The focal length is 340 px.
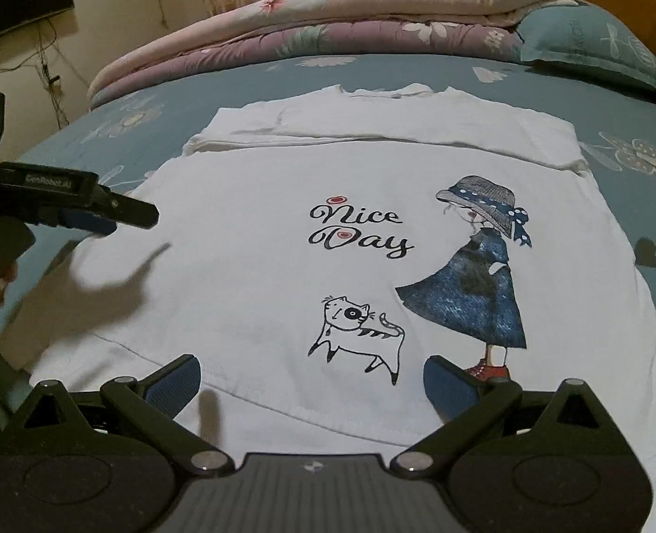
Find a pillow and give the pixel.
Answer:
(591, 47)

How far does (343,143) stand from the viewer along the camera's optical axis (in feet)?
1.111

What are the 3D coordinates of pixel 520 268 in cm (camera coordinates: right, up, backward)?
(11.6, 0.0, -18.7)

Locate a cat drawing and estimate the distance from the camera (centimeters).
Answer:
(357, 332), 17.0 centimeters

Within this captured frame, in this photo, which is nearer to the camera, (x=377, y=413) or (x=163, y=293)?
(x=377, y=413)

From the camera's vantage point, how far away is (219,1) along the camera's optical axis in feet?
6.517

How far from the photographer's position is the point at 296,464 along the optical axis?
0.182 ft

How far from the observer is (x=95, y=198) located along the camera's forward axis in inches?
6.79

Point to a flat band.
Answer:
[372,131]

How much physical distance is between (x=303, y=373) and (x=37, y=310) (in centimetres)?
23.6

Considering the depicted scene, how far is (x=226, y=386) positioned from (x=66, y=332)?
0.142 meters

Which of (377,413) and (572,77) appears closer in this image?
(377,413)

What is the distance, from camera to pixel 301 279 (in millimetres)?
202

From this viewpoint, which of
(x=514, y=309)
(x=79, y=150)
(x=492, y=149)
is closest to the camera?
(x=514, y=309)

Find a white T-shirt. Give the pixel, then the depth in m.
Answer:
(241, 294), 0.199 m

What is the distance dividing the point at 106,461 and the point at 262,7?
113.7cm

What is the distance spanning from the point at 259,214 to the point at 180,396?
172mm

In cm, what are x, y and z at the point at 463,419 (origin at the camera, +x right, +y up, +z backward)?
(3.2, -3.5, -7.0)

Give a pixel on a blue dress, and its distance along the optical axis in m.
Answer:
[475, 285], 0.183 m

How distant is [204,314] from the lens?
7.52 inches

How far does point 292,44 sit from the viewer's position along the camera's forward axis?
86.0 cm

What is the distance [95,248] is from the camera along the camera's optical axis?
263 millimetres
